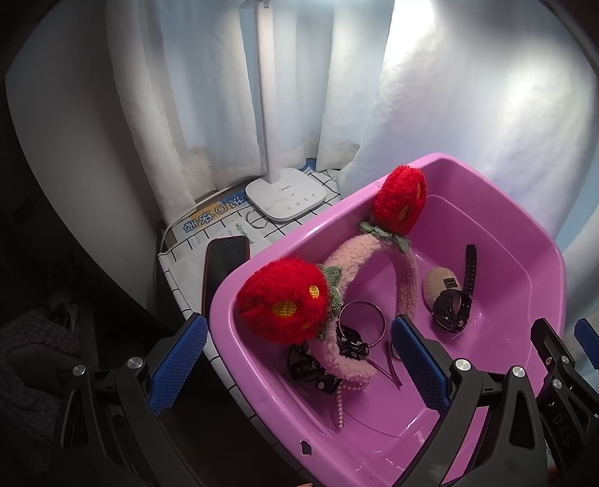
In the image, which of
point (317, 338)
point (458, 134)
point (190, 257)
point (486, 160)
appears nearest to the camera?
point (317, 338)

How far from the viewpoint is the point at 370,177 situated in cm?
33.3

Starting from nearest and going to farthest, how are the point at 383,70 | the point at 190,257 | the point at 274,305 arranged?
the point at 274,305 < the point at 383,70 < the point at 190,257

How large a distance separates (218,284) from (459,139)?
44.6cm

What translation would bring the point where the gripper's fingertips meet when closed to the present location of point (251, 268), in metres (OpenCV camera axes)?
(-0.031, -0.024, 0.016)

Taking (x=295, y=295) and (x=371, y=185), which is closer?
(x=295, y=295)

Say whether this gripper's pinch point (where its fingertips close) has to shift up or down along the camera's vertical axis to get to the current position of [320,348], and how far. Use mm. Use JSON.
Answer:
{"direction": "down", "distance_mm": 38}

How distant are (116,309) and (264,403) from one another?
0.684 metres

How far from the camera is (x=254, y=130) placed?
38.0cm

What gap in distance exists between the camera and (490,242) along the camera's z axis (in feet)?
0.813

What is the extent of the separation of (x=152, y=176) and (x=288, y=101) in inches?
11.26

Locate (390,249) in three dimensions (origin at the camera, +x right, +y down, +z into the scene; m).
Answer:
(0.079, -0.002, 0.189)

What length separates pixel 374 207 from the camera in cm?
18.6

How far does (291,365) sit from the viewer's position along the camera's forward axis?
259 mm

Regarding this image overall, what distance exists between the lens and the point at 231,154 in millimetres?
416

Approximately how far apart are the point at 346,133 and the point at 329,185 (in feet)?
0.396

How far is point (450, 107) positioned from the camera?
9.02 inches

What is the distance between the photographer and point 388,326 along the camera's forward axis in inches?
11.74

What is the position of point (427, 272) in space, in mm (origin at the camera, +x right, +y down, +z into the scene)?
(213, 34, 340)

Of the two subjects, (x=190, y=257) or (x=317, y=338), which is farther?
(x=190, y=257)

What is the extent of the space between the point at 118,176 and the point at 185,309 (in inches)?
11.47

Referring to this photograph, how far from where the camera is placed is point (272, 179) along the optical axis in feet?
1.523

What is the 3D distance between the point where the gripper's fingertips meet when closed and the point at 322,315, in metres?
0.018

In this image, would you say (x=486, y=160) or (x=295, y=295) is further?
(x=486, y=160)

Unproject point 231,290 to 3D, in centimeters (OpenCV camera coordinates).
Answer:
(-4.2, 2.4, 13.6)

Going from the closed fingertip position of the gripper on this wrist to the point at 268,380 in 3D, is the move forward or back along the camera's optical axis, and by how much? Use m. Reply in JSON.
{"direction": "back", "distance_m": 0.022}

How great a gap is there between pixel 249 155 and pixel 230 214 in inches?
4.95
